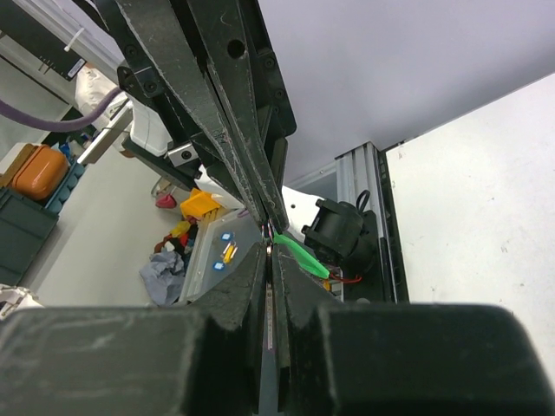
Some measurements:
what is distance of the point at (316, 77) to the camera
about 25.2 in
What's the camera depth reading for the point at (493, 292)?
about 17.0 in
How much distance separates the camera from the point at (112, 290)?
about 88.1 in
Give me the range from the camera to the point at (369, 92).
about 25.7 in
Tell me by how much the point at (82, 203) is farther from the camera than the point at (218, 287).
about 87.1 in
